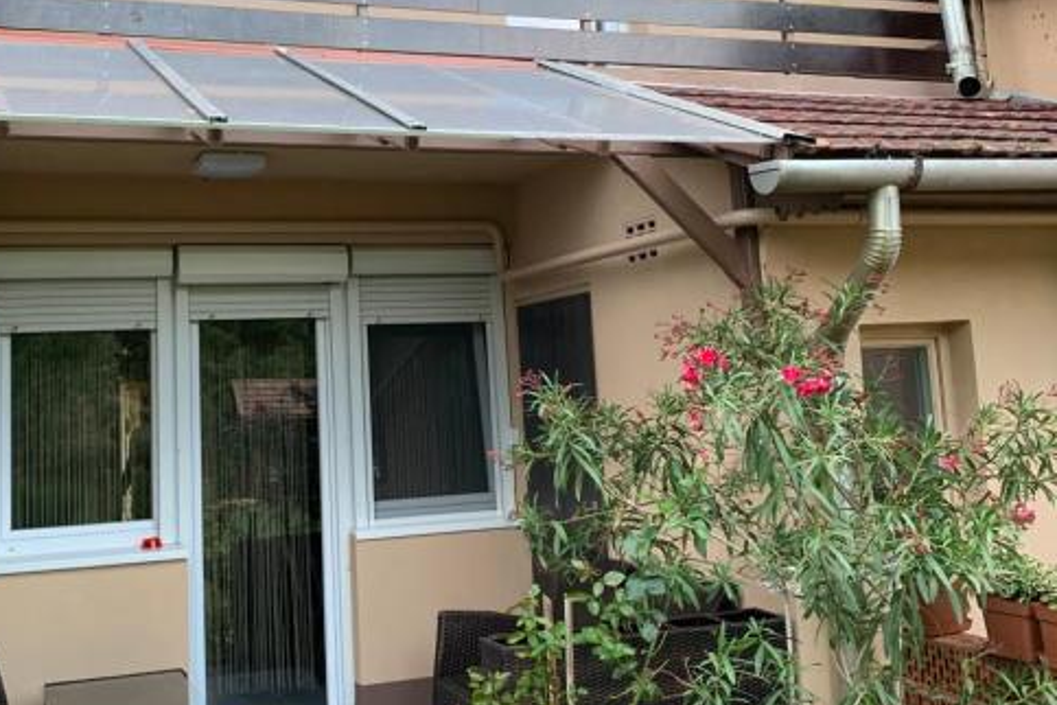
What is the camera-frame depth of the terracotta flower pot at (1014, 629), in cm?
510.2
